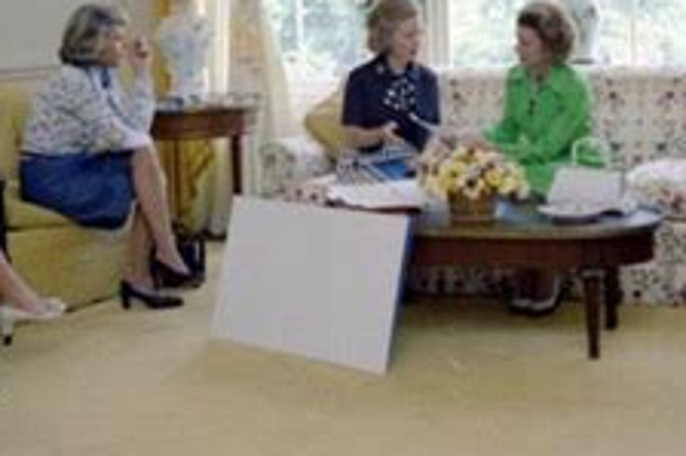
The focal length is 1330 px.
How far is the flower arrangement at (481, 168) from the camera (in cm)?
439.8
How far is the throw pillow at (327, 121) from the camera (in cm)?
557.8
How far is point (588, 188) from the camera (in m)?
4.512
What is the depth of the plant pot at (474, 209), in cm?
441.0
